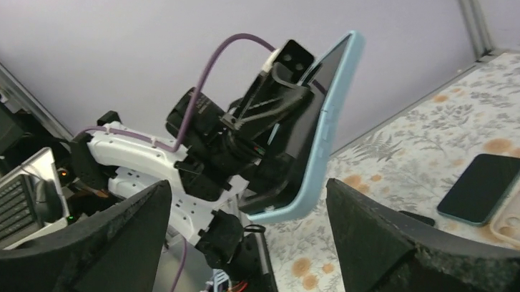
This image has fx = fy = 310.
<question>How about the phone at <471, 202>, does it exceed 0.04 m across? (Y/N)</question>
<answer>Y</answer>
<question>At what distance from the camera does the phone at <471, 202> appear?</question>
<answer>0.469 m</answer>
